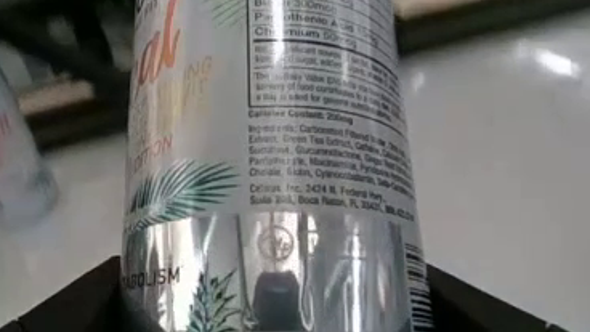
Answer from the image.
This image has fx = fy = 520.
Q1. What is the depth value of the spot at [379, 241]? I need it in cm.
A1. 8.0 centimeters

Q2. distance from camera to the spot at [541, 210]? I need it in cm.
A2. 34.2 centimeters

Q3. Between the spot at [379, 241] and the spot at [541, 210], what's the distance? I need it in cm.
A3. 29.6 centimeters

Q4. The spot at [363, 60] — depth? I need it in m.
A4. 0.093 meters

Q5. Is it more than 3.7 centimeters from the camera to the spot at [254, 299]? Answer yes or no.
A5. yes

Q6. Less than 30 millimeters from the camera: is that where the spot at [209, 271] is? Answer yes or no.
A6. no

